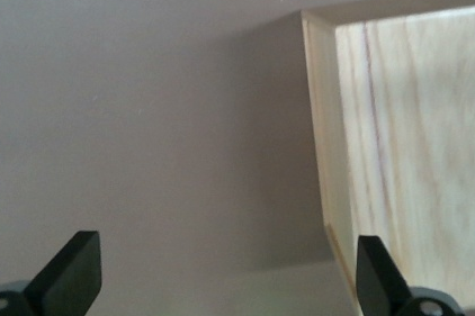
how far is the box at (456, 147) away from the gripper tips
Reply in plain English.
Estimated at 35.2 cm.
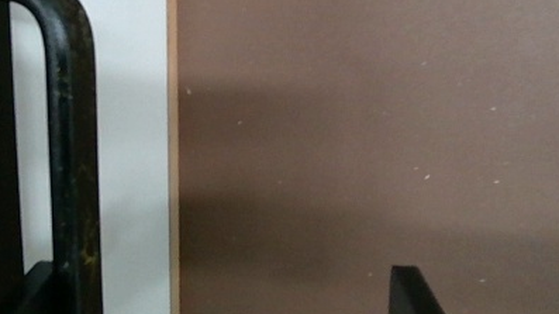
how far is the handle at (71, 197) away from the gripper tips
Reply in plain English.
Estimated at 6.0 cm.
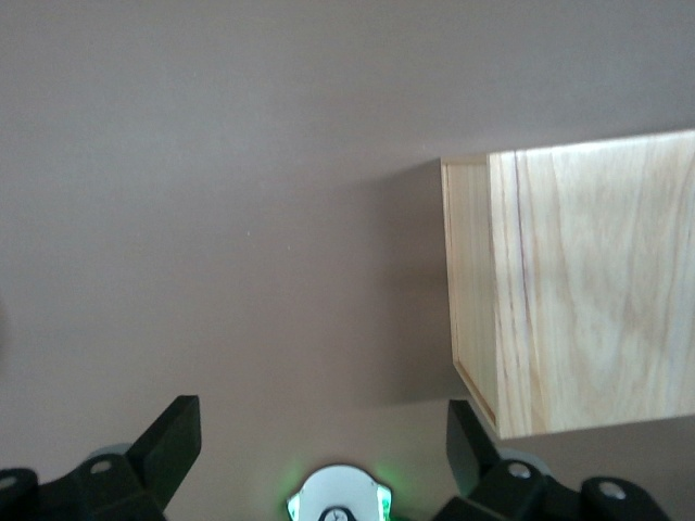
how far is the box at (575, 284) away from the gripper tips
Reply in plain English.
Estimated at 41.0 cm.
